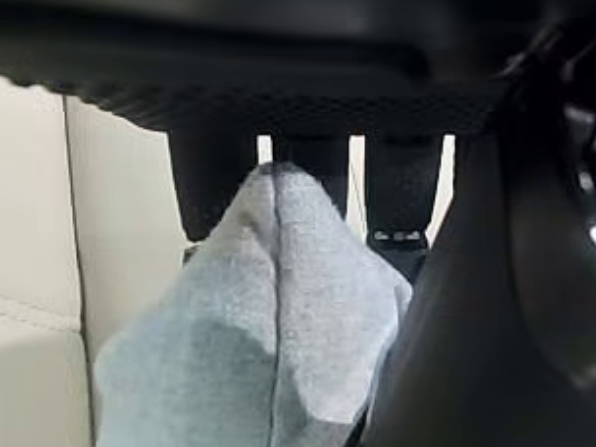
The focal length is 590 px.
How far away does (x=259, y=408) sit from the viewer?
82 mm

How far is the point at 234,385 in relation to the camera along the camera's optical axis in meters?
0.082

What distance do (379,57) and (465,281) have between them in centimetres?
2.7

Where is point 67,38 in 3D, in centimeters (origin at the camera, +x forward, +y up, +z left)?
(6.5, 1.9, 2.4)

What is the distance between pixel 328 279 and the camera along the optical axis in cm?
8.5

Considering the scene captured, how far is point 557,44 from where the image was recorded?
0.059 metres

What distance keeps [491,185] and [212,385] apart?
0.045 metres

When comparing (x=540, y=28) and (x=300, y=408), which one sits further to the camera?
(x=300, y=408)

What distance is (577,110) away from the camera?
0.059 meters

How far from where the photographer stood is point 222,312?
0.082 m

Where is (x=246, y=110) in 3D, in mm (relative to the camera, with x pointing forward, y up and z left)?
(82, 15, 7)

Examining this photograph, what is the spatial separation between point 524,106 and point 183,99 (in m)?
0.043

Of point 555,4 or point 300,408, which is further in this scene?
point 300,408

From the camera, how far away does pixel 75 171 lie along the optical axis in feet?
1.221

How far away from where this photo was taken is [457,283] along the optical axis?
6.7 cm

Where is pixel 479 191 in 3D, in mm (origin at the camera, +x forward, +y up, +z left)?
(66, 4, -21)

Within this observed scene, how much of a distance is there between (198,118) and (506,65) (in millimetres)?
42

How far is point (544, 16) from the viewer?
0.181 ft

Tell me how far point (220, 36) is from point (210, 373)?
0.044 metres
